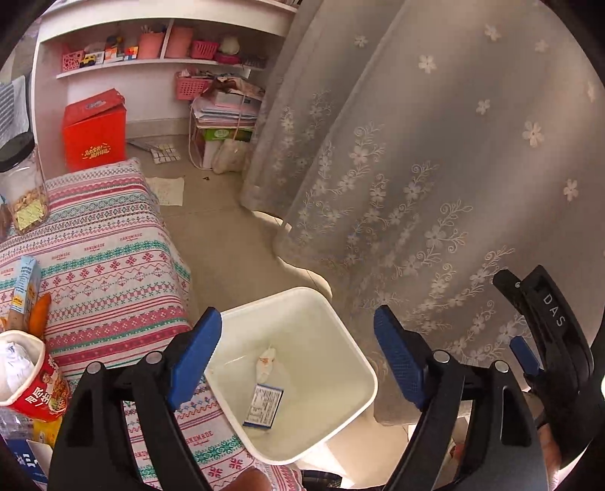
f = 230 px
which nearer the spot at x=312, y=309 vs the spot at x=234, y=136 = spot at x=312, y=309
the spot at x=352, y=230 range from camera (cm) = 57.5
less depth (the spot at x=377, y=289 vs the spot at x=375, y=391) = spot at x=375, y=391
